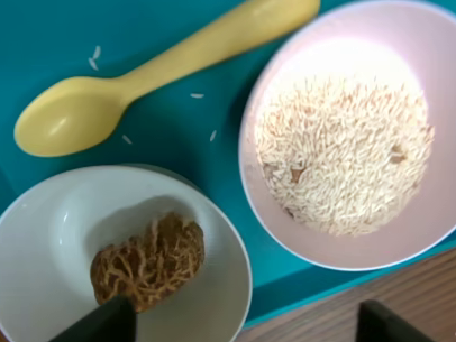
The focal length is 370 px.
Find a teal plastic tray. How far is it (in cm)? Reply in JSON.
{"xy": [10, 36], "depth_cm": 16.9}
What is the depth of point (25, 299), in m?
0.171
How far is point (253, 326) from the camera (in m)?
0.242
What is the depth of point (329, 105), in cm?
17.7
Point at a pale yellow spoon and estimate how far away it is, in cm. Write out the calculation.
Pixel: (70, 118)
Edges: (16, 141), (319, 3)
Apparent size = sqrt((319 - 16)^2 + (141 - 3)^2) = 333 px
True size ≈ 15.6 cm
Distance from the camera = focal length * true size / apparent size = 370 * 15.6 / 333 = 17.3 cm
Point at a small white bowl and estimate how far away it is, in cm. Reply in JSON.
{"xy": [397, 34], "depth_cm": 15.6}
